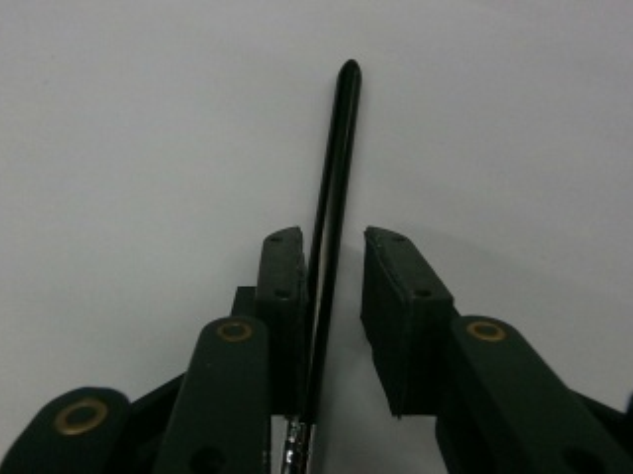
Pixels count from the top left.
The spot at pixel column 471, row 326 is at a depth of 7.1 centimetres.
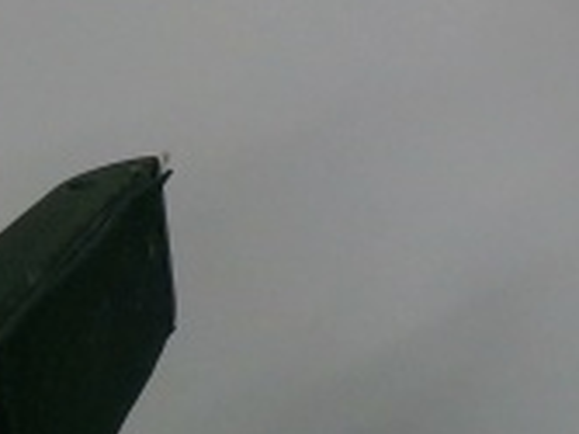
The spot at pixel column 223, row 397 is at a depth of 16.5 centimetres.
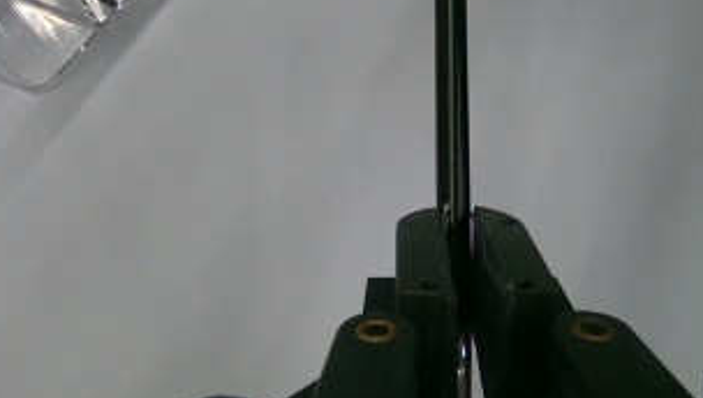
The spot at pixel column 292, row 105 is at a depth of 23.4 centimetres.
